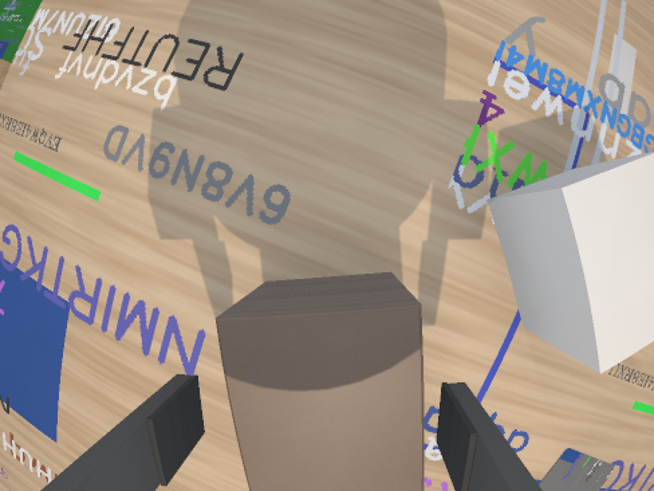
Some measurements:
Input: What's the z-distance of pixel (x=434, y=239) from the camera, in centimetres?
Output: around 16 cm
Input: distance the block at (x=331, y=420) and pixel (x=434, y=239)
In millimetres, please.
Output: around 93 mm
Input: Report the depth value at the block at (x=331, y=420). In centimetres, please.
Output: around 10 cm
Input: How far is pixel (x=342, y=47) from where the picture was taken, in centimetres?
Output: around 16 cm
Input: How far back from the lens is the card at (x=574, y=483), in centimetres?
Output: around 16 cm
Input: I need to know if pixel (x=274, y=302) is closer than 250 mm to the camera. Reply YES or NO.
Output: YES
